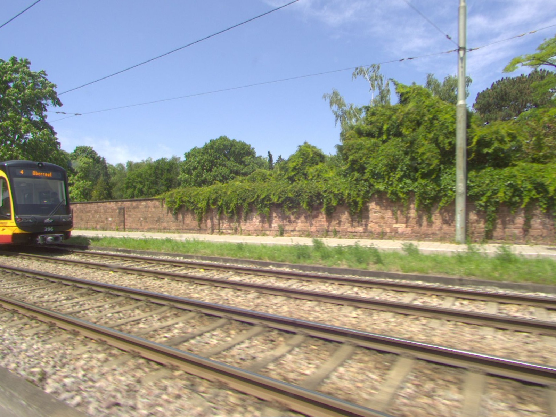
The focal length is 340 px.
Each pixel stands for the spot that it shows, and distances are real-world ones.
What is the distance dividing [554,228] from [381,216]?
5744 mm

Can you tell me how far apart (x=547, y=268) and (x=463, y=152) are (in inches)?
233

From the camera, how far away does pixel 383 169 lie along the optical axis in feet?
45.2

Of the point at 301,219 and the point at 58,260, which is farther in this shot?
the point at 301,219

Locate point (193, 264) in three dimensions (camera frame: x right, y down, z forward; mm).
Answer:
(-2420, 1552, 9865)

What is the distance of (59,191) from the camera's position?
14.5 meters

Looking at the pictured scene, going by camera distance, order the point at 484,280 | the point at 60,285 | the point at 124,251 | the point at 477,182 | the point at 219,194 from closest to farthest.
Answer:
the point at 484,280, the point at 60,285, the point at 477,182, the point at 124,251, the point at 219,194

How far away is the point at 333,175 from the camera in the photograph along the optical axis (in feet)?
51.5

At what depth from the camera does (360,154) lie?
14371 mm

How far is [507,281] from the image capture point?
6436 mm

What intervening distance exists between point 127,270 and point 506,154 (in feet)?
42.9

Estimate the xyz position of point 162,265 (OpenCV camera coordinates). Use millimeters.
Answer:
(-3548, 1681, 10542)

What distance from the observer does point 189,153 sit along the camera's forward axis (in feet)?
245

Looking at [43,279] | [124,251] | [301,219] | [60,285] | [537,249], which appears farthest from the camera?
[301,219]

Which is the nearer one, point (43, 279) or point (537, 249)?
point (43, 279)

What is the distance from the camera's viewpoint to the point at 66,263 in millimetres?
10856

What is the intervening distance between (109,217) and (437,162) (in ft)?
70.8

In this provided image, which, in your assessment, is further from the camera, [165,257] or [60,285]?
[165,257]

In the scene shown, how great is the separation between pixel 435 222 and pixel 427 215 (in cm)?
38

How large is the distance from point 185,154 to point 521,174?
7061 cm

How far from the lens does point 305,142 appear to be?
17.3 m

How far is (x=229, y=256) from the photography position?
1041 centimetres

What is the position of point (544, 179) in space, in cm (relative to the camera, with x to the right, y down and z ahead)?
(875, -91, 1103)
